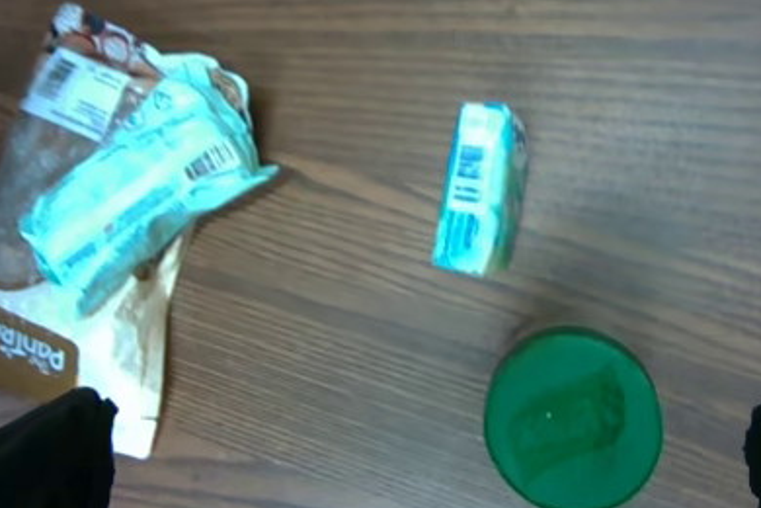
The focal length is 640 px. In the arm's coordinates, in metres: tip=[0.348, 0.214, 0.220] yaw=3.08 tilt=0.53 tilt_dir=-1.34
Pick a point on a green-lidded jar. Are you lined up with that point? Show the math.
Green-lidded jar: at (570, 419)
Going straight down, the gripper lands at: (525, 294)
Offset right in the picture ≈ 0.021 m
Offset up in the picture ≈ -0.037 m
Picture right, in the arm's axes = (cos(yaw), sin(yaw)) = (cos(3.08), sin(3.08)) = (-0.998, 0.062)
Picture up, in the arm's axes = (-sin(yaw), cos(yaw)) = (-0.062, -0.998)
Move = offset right × picture right + offset up × picture up = 0.021 × (-0.998, 0.062) + (-0.037) × (-0.062, -0.998) = (-0.019, 0.038) m
Target = tip + move = (0.348, 0.214) + (-0.019, 0.038) = (0.329, 0.252) m
Distance to move = √((-0.019)² + 0.038²) = 0.042 m
Lined up (within 0.02 m)? 0.042 ≥ 0.02, so no
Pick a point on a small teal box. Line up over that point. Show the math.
Small teal box: at (477, 190)
Going straight down, the gripper lands at: (525, 294)
Offset right in the picture ≈ -0.018 m
Offset up in the picture ≈ 0.049 m
Picture right, in the arm's axes = (cos(yaw), sin(yaw)) = (cos(3.08), sin(3.08)) = (-0.998, 0.062)
Picture up, in the arm's axes = (-sin(yaw), cos(yaw)) = (-0.062, -0.998)
Move = offset right × picture right + offset up × picture up = -0.018 × (-0.998, 0.062) + 0.049 × (-0.062, -0.998) = (0.015, -0.050) m
Target = tip + move = (0.348, 0.214) + (0.015, -0.050) = (0.363, 0.164) m
Distance to move = √(0.015² + (-0.050)²) = 0.052 m
Lined up already (within 0.02 m)? 0.052 ≥ 0.02, so no
